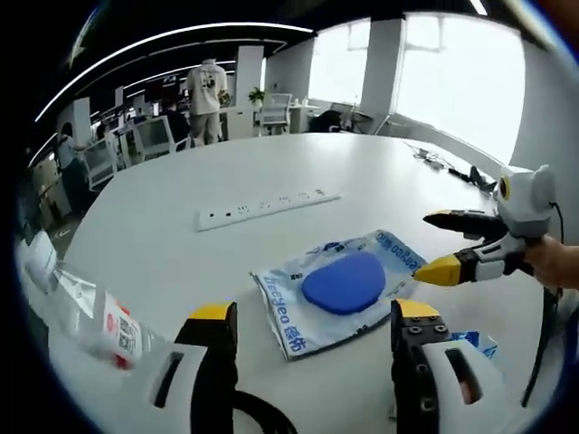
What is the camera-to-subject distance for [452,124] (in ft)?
4.944

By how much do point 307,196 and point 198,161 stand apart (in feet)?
1.396

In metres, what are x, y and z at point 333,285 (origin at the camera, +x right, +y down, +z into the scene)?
(0.029, 0.073, 0.216)

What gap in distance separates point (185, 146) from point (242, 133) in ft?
3.677

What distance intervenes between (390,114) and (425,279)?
2.764 metres

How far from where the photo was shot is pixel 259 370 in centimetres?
14.1

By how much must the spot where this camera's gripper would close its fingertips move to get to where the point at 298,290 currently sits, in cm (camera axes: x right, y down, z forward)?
(-0.8, 2.9, 9.0)

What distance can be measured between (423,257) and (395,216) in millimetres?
115

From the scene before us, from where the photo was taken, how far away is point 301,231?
1.019ft

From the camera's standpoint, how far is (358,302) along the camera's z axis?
197 mm

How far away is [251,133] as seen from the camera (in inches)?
104.87

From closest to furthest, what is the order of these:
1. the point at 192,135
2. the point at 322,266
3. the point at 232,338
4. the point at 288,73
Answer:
the point at 232,338 → the point at 322,266 → the point at 192,135 → the point at 288,73

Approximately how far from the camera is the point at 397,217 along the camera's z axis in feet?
1.207

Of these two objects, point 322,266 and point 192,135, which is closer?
point 322,266

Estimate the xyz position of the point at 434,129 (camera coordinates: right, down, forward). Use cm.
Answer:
(148.6, -109.8, 169.6)

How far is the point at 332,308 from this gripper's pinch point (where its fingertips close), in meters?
0.086

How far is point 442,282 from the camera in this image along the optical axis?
0.137m

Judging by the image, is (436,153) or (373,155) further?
(436,153)

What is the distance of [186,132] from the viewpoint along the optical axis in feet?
5.191

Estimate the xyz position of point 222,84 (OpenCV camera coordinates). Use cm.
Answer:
(-108.4, -173.9, 175.3)

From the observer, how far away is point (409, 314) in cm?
8.4

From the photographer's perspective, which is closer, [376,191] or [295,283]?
[295,283]

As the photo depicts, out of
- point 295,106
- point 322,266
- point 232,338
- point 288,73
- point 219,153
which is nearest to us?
point 232,338

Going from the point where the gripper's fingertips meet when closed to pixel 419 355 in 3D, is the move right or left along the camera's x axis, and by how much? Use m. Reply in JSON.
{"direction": "right", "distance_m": 0.047}

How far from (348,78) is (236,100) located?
309.6cm

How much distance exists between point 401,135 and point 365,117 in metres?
0.583

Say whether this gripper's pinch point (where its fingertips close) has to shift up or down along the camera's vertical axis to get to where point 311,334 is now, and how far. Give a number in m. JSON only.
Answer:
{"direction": "down", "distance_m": 0.062}
